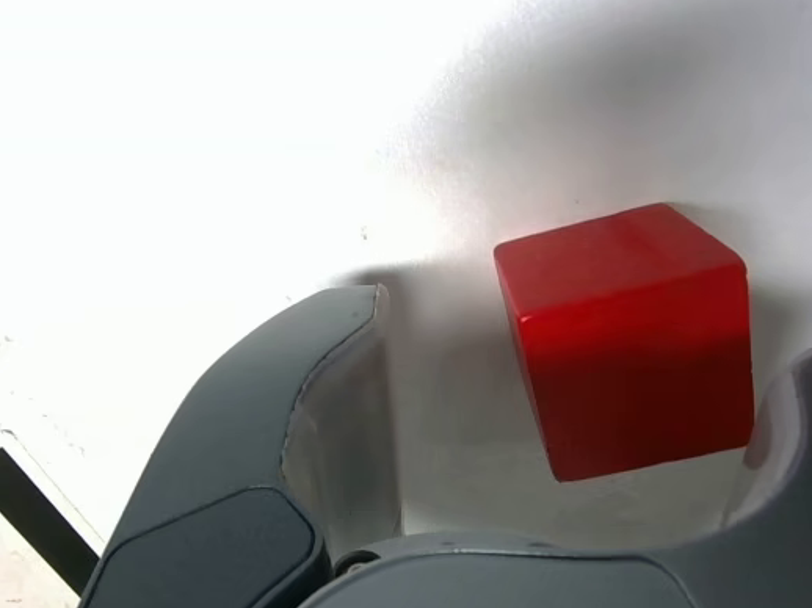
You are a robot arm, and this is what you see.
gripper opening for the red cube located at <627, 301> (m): 0.040
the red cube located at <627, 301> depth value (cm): 10.7
